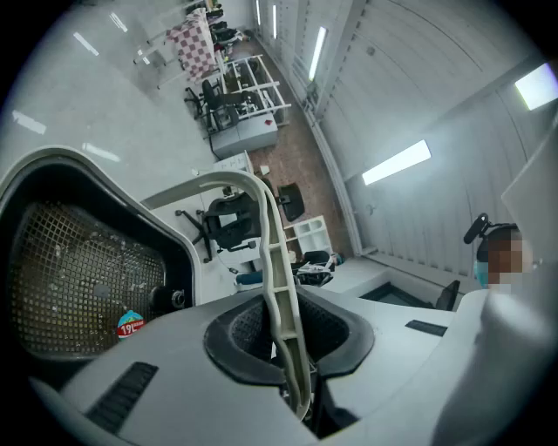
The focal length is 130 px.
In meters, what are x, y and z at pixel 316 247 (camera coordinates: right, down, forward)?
(0.830, 0.597, 2.822)

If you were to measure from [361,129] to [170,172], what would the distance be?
304.6cm

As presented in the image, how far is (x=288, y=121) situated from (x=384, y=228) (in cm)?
343.2

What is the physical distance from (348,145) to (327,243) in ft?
7.232

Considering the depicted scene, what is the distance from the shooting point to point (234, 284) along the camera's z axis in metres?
2.006

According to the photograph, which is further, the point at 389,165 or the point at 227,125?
the point at 227,125

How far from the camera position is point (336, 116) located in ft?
7.643

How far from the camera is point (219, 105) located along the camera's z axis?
1928mm

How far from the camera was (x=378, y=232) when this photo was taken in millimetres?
2354

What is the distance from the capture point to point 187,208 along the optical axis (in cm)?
142.9

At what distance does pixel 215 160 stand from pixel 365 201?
136.21 inches

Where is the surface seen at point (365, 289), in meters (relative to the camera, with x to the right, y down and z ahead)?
(1.492, 1.192, 1.885)

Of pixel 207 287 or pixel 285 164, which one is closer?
pixel 207 287

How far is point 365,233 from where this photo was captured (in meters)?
2.806

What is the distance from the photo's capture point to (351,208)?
8.671 ft

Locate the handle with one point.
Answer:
(277, 262)

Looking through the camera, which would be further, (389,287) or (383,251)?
(383,251)

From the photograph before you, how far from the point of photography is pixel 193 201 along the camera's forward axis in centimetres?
159.3
